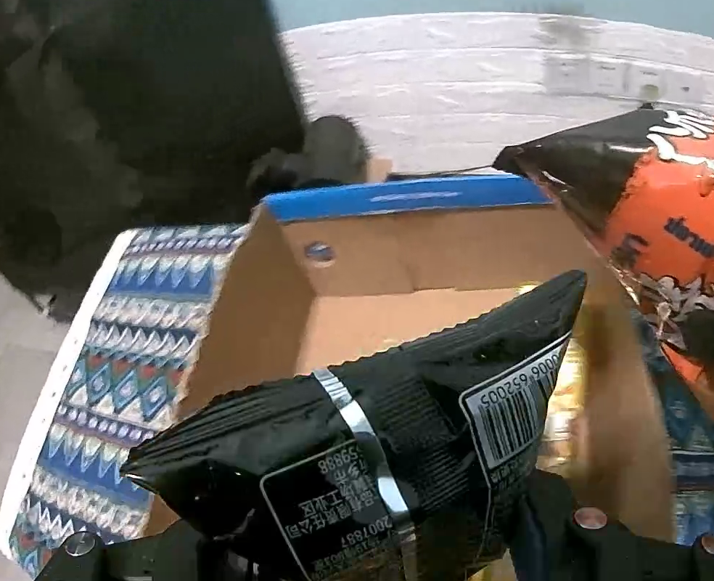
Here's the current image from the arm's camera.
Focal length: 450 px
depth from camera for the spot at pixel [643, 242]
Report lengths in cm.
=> 10.7 centimeters
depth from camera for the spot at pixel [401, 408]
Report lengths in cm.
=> 6.6 centimeters
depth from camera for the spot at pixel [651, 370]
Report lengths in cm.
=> 25.5 centimeters
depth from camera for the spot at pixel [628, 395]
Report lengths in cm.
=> 18.4 centimeters
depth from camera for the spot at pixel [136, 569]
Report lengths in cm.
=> 6.4 centimeters
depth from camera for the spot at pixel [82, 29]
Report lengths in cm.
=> 36.8 centimeters
